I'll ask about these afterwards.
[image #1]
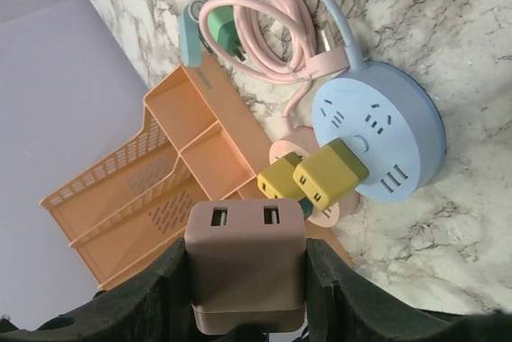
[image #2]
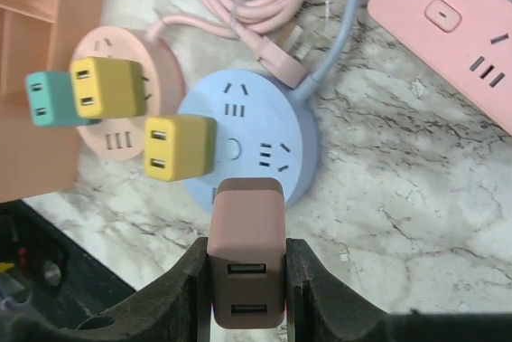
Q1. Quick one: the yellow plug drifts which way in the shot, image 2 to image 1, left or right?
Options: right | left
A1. right

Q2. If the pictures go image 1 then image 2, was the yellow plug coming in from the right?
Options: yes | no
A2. yes

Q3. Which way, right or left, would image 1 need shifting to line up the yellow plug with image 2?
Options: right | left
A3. left

